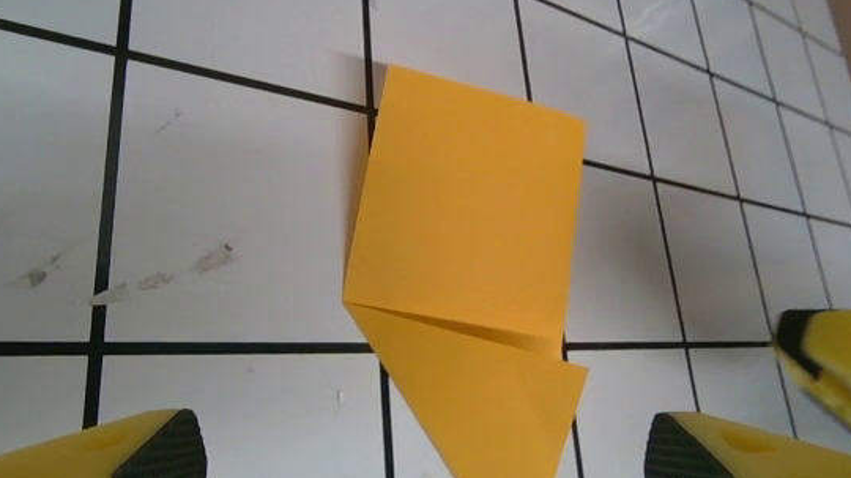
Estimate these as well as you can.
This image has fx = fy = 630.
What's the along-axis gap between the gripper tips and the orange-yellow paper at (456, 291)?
13.9 centimetres
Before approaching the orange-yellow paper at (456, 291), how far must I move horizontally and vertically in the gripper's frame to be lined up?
1.4 centimetres right, 6.6 centimetres down
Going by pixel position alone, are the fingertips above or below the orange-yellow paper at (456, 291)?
below
